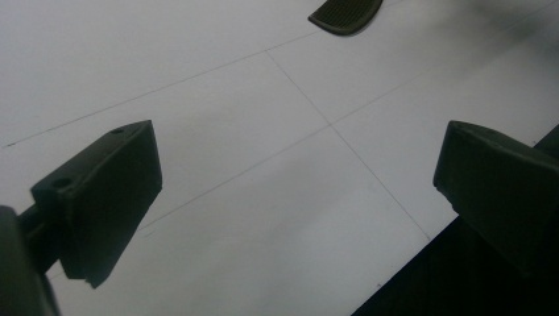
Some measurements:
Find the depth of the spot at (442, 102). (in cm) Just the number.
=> 26
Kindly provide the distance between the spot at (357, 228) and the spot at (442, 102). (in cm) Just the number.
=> 15
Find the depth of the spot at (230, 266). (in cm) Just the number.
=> 16
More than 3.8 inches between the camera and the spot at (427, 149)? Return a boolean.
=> True
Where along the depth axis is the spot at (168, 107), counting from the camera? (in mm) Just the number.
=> 212
